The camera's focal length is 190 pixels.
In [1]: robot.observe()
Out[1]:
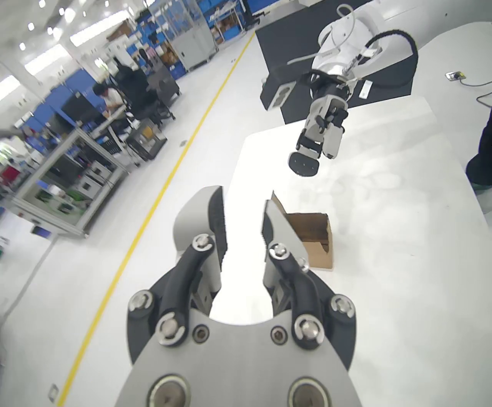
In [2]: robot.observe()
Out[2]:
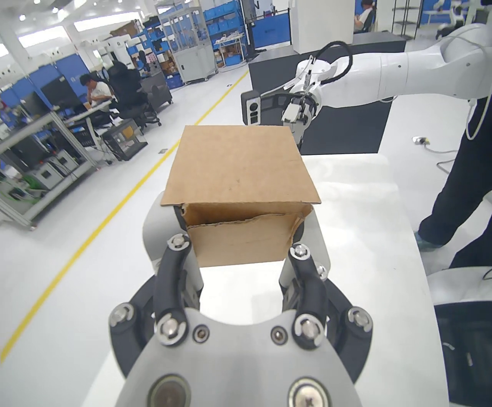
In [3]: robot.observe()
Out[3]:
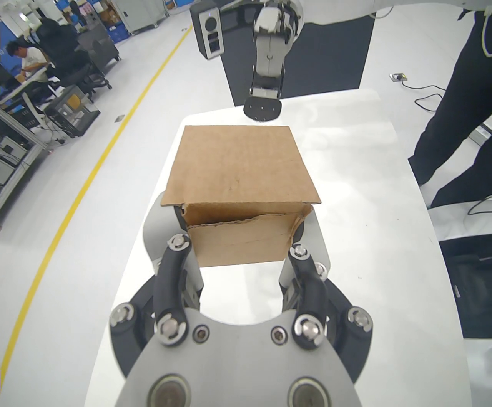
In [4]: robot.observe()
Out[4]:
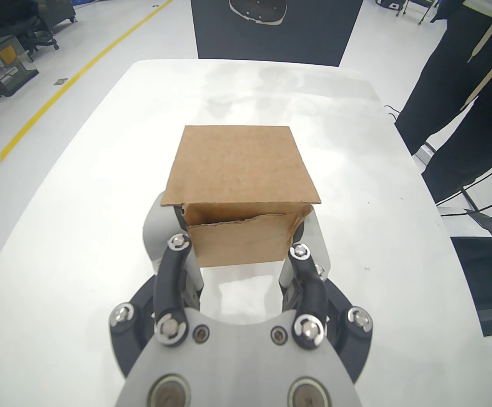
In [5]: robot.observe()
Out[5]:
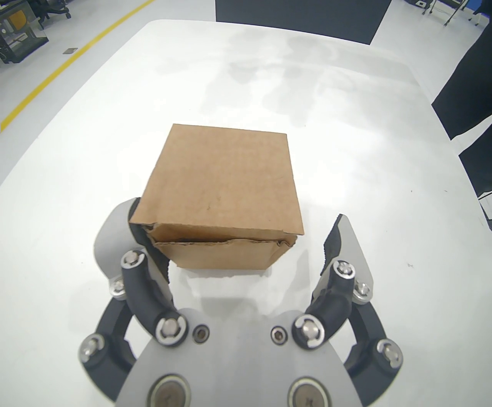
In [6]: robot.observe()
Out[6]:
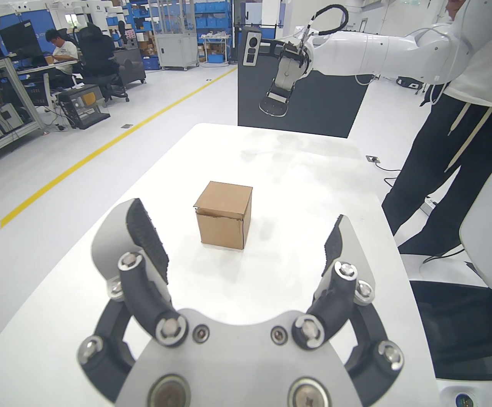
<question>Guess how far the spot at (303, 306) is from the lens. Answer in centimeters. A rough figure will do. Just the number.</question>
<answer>26</answer>
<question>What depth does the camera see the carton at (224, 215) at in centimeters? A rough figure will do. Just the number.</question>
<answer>28</answer>
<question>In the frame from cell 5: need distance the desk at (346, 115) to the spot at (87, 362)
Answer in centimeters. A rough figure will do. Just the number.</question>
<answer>35</answer>
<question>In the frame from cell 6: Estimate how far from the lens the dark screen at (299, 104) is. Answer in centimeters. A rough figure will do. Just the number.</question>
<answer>110</answer>
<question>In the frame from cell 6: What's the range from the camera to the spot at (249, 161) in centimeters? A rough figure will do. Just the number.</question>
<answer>54</answer>
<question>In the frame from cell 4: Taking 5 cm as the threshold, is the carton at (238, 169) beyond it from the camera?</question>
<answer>Yes.</answer>
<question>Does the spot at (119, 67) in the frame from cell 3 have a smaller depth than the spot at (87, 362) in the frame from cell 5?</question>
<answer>No.</answer>
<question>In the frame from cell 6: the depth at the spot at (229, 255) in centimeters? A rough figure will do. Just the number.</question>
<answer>32</answer>
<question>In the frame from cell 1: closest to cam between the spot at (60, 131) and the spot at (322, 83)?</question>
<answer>spot at (322, 83)</answer>
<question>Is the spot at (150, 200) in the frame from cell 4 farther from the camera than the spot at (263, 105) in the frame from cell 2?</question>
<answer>No.</answer>
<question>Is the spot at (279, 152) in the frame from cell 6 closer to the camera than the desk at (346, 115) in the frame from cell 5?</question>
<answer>No.</answer>
